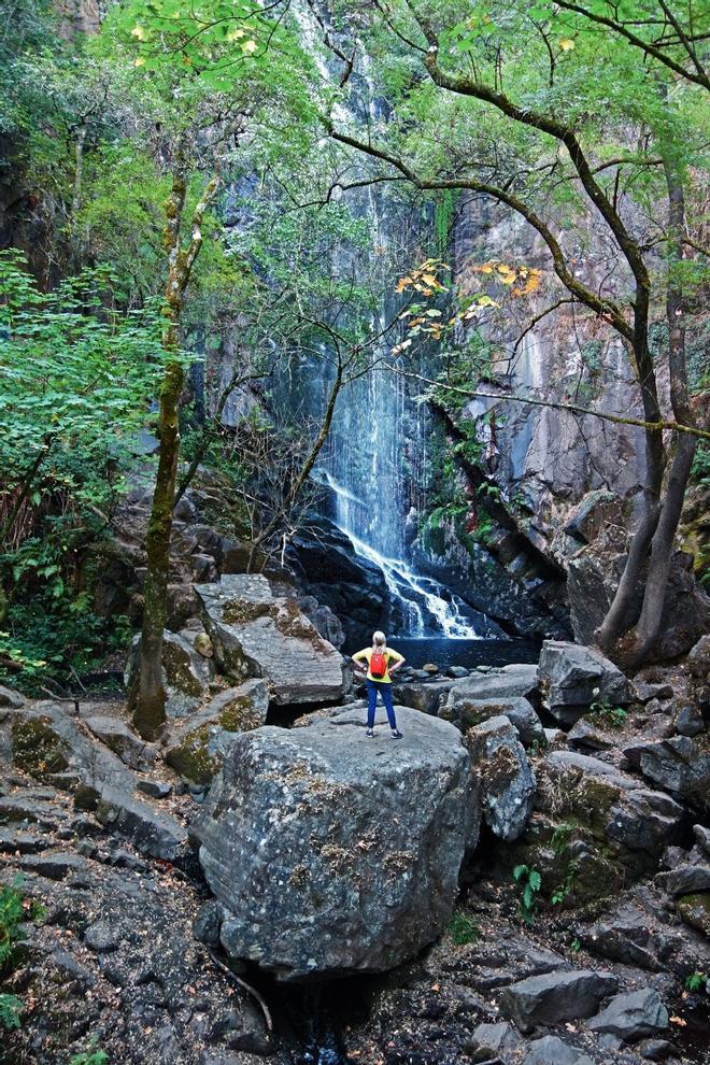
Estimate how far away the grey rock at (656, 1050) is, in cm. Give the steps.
Opposite edges: (638, 1046), (674, 1053)
Actual span ~ 26.3 cm
Span in the image = sqrt((674 - 638)**2 + (1053 - 1046)**2) = 37 px
Focal length ~ 650 px
Distance from the camera = focal length * actual span / span in the image = 650 * 26.3 / 37 = 462.0 cm
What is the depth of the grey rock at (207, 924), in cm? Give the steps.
Opposite edges: (210, 900), (206, 946)
Actual span ~ 37.1 cm
Span in the image = sqrt((210 - 206)**2 + (946 - 900)**2) = 46 px
Distance from the camera = focal length * actual span / span in the image = 650 * 37.1 / 46 = 524.2 cm
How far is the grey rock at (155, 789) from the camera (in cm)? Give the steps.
Opposite edges: (136, 785), (171, 792)
Actual span ~ 37.5 cm
Span in the image = sqrt((171 - 136)**2 + (792 - 785)**2) = 36 px
Distance from the camera = focal length * actual span / span in the image = 650 * 37.5 / 36 = 677.1 cm
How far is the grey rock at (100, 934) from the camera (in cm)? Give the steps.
Opposite edges: (83, 936), (120, 936)
Actual span ~ 28.1 cm
Span in the image = 120 - 83 = 37 px
Distance from the camera = focal length * actual span / span in the image = 650 * 28.1 / 37 = 493.6 cm
